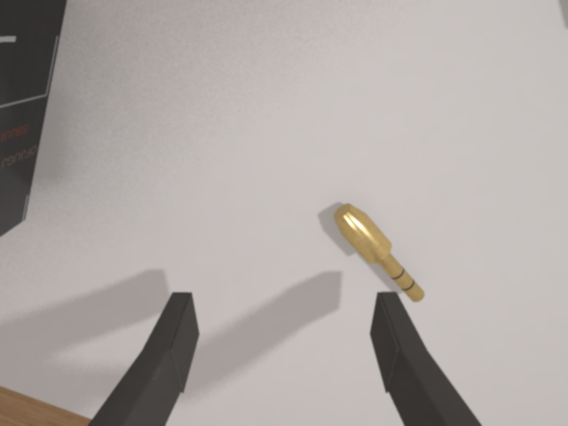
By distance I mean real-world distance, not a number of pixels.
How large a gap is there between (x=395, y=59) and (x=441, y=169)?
41 millimetres

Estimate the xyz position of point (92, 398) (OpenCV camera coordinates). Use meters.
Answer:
(-0.109, 0.105, 0.189)

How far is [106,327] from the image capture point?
0.530 ft

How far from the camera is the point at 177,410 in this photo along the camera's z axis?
19.2 cm

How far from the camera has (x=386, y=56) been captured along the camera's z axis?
10.1 cm

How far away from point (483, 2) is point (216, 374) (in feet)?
0.625

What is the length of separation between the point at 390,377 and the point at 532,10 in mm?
115

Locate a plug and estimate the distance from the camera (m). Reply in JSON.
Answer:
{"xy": [374, 247], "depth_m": 0.120}

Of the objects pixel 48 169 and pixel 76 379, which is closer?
pixel 48 169

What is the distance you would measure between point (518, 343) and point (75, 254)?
20.5cm

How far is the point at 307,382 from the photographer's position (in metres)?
0.176

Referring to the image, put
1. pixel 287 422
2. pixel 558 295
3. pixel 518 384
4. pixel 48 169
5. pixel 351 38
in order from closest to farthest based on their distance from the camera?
pixel 351 38, pixel 48 169, pixel 558 295, pixel 518 384, pixel 287 422

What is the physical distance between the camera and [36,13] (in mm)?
88

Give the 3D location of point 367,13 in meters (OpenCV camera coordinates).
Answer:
(0.024, -0.057, 0.096)

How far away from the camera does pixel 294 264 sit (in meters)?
0.140

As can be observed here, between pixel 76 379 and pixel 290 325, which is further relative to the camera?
pixel 76 379

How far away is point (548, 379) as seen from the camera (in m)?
0.169

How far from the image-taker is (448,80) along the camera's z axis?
0.340 feet
